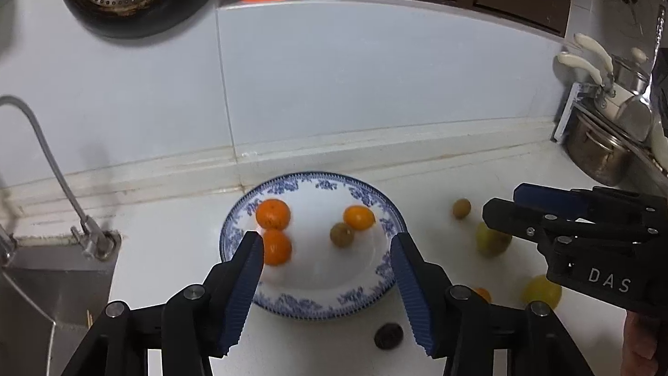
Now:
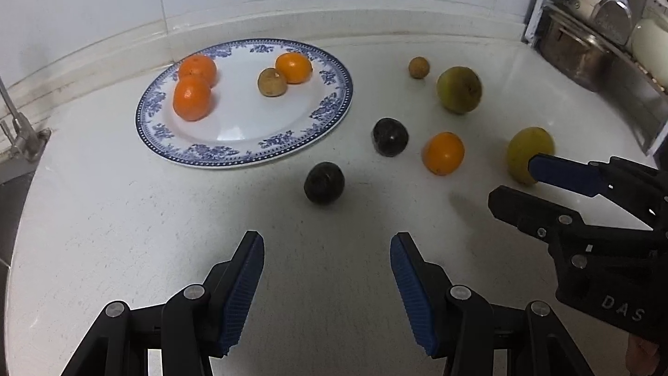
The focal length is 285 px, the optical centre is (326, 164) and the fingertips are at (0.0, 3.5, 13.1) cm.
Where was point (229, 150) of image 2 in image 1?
[314, 304]
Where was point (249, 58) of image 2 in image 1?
[315, 195]
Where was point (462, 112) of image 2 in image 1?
[494, 256]
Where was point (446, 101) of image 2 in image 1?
[482, 249]
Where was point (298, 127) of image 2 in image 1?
[367, 283]
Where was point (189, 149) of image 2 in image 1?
[279, 300]
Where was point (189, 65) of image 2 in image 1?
[267, 210]
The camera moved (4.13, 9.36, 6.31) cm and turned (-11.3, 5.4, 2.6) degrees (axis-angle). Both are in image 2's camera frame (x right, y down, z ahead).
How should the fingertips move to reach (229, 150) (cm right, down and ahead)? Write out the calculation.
Match in image 1: (314, 304)
Lens distortion: too large to triangulate
Estimated depth ≈ 20.5 cm
Right of the camera ≈ -7.3 cm
Down from the camera ≈ -1.1 cm
Offset = (right, down, depth) − fingertips = (-7.3, -1.1, 20.5) − (0.0, 3.5, 13.1) = (-7.3, -4.6, 7.4) cm
Between the fingers? no
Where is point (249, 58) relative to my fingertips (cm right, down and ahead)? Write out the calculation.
Match in image 1: (315, 195)
Lens distortion: too large to triangulate
Estimated depth ≈ 31.4 cm
Right of the camera ≈ -9.2 cm
Down from the camera ≈ -12.6 cm
Offset = (right, down, depth) − fingertips = (-9.2, -12.6, 31.4) − (0.0, 3.5, 13.1) = (-9.2, -16.1, 18.3) cm
Between the fingers? no
